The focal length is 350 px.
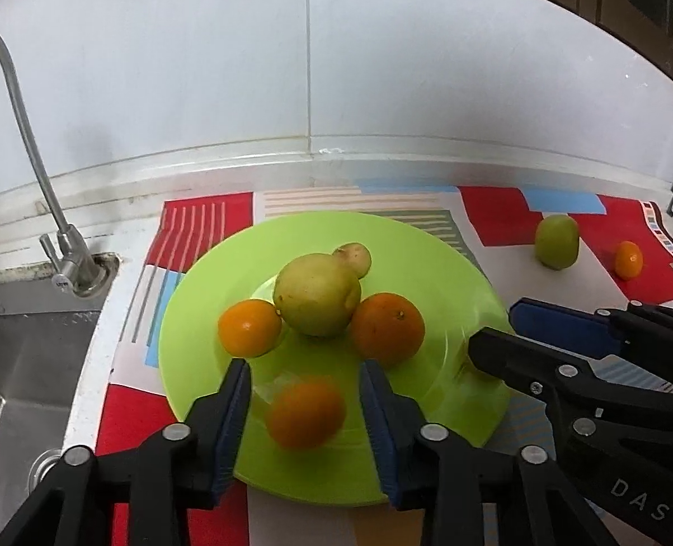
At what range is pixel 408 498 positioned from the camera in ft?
0.208

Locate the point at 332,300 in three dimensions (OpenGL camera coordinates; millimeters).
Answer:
(-2, -15, -188)

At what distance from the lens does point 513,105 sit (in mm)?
312

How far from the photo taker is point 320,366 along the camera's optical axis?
194mm

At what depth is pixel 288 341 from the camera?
0.205m

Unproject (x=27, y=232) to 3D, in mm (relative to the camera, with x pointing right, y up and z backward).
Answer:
(-359, 51, -279)

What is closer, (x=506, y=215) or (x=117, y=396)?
(x=117, y=396)

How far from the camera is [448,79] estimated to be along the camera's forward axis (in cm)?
28.7

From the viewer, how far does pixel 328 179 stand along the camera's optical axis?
0.328 metres

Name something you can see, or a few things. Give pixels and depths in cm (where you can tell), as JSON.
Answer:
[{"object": "green plate", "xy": [197, 343], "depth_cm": 18.9}, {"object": "orange fruit", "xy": [305, 414]}, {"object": "small mandarin", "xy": [250, 327], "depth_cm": 18.0}, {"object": "yellowish pear-ish fruit", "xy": [318, 297], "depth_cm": 18.6}]

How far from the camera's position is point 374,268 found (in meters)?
0.257

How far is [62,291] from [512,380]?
35.5 centimetres

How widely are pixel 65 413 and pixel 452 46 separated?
45.0cm

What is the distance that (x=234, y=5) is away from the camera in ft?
0.695

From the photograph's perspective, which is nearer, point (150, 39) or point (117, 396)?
point (117, 396)

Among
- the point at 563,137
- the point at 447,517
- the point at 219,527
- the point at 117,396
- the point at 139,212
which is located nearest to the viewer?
the point at 447,517

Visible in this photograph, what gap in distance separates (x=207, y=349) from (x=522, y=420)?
0.195 metres

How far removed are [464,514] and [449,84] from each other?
1.134 feet
